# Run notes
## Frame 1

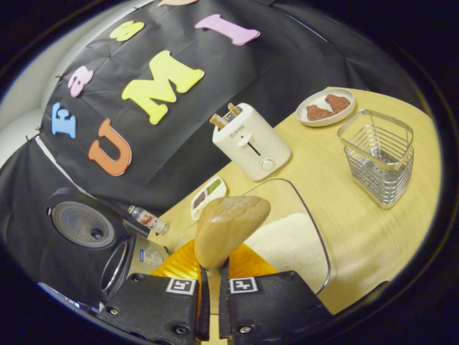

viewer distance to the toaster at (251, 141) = 12 inches
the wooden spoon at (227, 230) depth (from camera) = 3 inches
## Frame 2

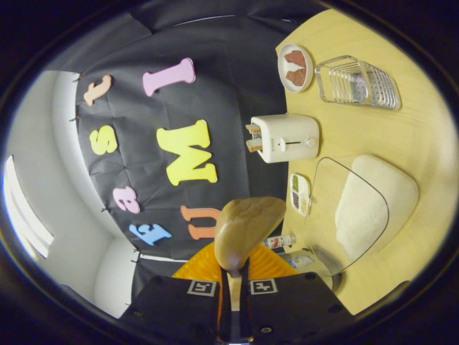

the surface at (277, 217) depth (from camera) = 3 inches
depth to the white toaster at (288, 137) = 14 inches
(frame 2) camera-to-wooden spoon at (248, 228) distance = 3 inches
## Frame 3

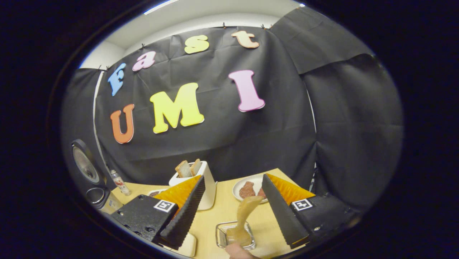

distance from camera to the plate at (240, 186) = 18 inches
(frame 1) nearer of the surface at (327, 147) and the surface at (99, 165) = the surface at (327, 147)
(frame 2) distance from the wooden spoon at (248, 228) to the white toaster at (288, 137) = 13 inches
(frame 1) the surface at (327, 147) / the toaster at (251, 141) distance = 7 inches
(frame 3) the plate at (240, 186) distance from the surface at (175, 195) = 17 inches
